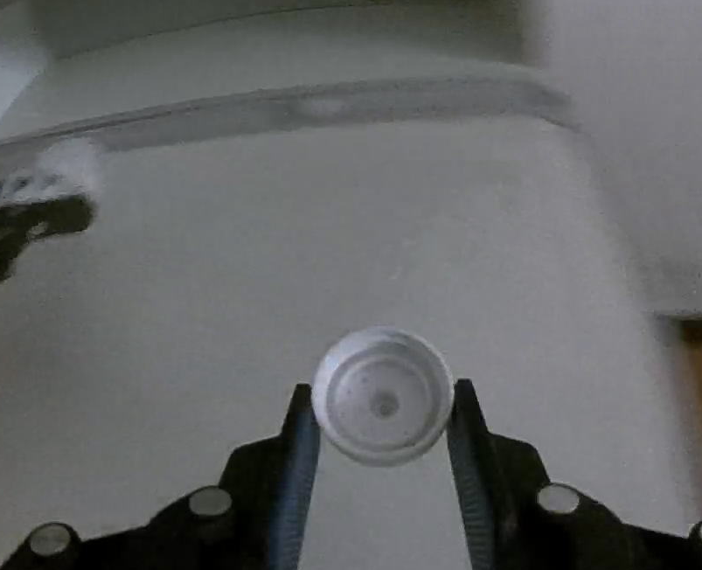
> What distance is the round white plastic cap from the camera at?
About 10.9 centimetres.
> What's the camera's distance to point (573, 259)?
21.9 centimetres.
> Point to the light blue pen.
I don't see the light blue pen anywhere in the frame.
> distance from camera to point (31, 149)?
It's about 36.2 centimetres away.
